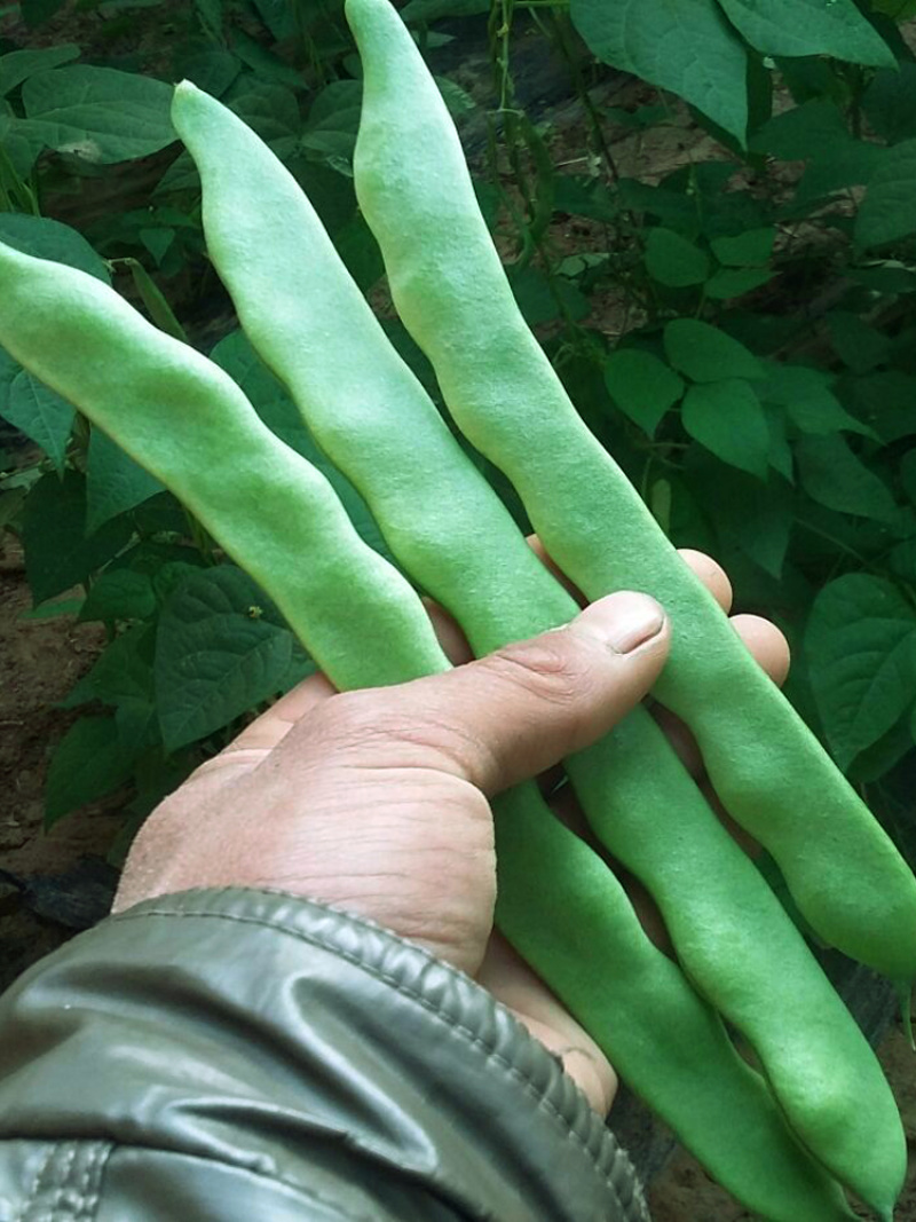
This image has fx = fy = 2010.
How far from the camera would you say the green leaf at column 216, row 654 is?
53.6 cm.

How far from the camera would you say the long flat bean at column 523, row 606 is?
45.0 cm.

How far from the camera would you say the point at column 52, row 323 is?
43.5 cm.

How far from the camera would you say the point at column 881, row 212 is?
56.1 cm.

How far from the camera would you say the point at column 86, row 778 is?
66.7 cm.

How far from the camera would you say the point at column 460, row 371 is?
44.9 cm.

